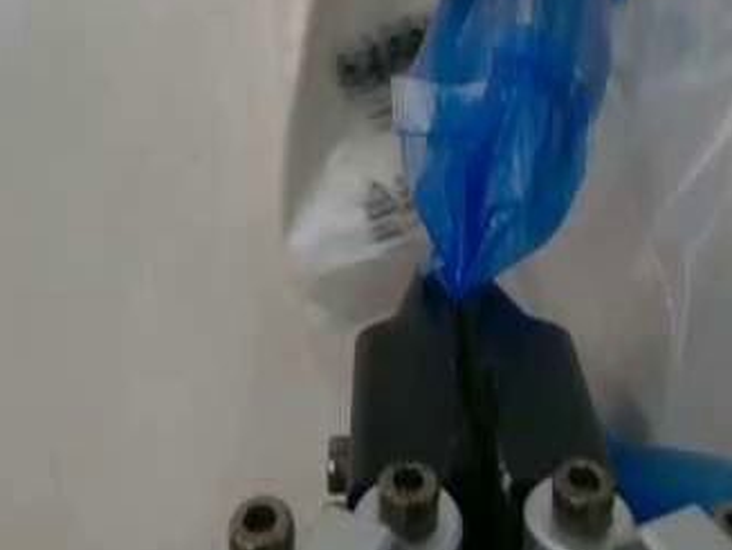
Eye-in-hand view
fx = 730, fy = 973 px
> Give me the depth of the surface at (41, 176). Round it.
Estimated at 43 cm.
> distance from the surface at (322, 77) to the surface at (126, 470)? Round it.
About 24 cm.
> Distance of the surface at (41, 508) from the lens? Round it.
About 49 cm.
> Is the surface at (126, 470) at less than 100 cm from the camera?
Yes
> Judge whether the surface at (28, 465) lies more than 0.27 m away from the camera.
Yes
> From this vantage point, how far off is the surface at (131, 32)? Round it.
Around 42 cm.
